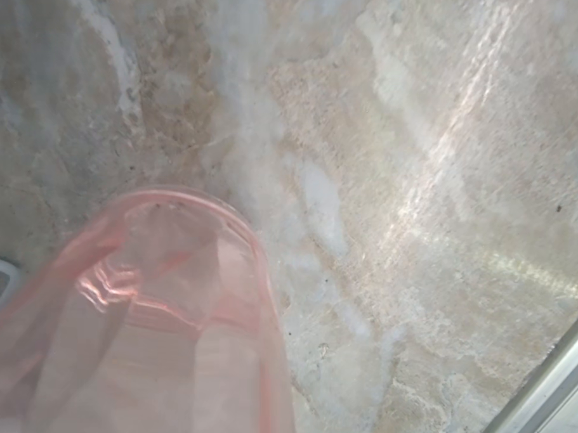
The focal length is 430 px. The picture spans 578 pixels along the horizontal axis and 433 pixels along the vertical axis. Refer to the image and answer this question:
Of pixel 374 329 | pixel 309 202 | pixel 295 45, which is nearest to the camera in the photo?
pixel 295 45

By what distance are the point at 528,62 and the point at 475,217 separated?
51 mm

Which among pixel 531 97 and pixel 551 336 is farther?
pixel 551 336

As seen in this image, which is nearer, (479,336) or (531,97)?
(531,97)

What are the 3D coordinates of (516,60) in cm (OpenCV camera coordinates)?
(7.2, -4.5, 14.0)

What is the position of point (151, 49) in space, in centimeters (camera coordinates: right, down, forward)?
(-4.3, -4.9, 14.1)

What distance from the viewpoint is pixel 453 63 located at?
5.56 inches

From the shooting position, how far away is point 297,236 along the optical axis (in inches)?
6.56

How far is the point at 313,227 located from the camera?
0.165m

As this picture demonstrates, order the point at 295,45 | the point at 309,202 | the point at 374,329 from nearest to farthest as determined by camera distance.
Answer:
the point at 295,45
the point at 309,202
the point at 374,329

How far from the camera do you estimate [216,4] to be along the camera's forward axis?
0.136 m

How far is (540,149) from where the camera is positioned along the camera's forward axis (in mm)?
151

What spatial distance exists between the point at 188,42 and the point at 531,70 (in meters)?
0.109

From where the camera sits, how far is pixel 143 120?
0.150 m

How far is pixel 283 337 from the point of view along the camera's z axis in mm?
185

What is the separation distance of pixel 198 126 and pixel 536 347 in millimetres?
169

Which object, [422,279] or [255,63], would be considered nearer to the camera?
[255,63]

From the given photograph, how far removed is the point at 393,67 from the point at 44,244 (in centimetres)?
14.4

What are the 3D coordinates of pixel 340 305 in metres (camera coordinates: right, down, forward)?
(0.022, 0.037, 0.179)

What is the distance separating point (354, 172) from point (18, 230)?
0.132 m

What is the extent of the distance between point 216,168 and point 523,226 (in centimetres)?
11.8

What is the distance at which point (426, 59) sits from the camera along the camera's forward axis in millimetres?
141

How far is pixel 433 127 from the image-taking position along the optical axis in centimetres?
14.9
